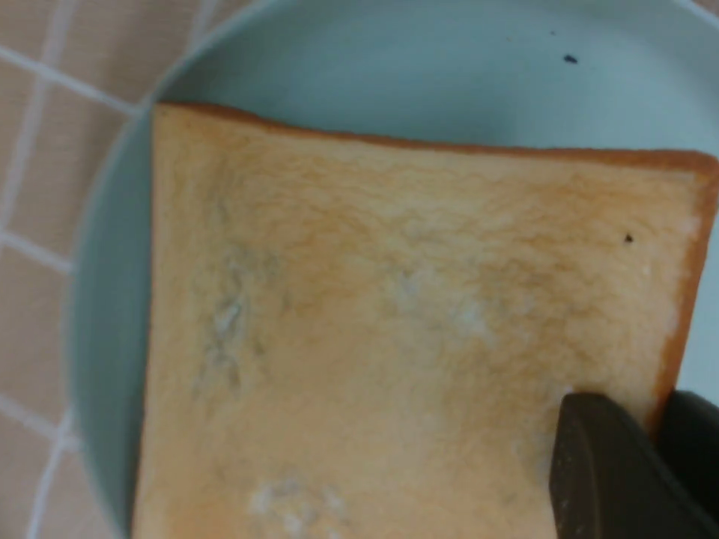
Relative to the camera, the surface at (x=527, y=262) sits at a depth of 11.3 cm.
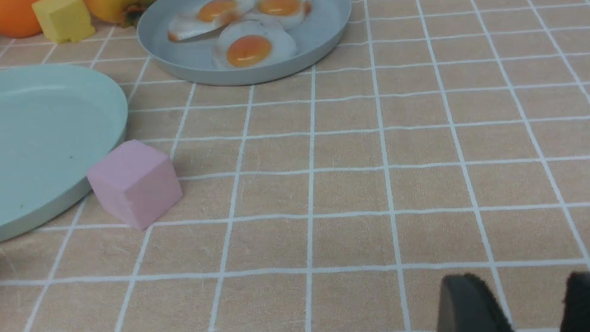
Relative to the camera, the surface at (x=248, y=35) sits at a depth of 45.8 cm.
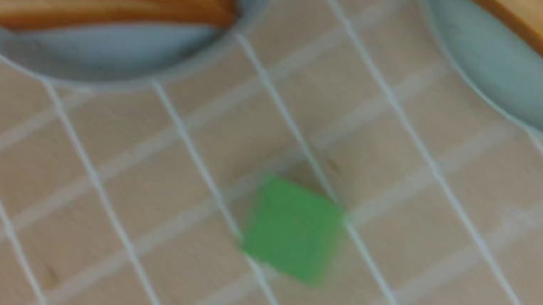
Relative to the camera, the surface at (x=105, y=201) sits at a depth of 31.5 cm.
